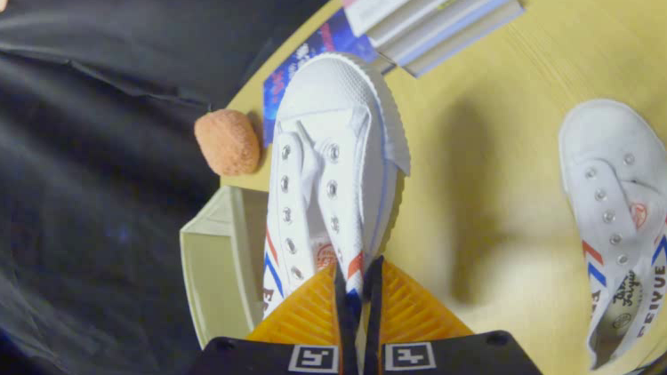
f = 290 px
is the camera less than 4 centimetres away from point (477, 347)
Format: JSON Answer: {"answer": false}
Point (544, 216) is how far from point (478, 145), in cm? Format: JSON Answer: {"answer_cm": 10.3}
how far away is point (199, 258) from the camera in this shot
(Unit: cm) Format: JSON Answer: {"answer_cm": 36.2}
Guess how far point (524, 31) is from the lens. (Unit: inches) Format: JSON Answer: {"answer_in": 8.4}
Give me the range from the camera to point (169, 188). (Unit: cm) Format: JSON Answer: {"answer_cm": 74.0}
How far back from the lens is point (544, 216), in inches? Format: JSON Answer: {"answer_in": 8.1}
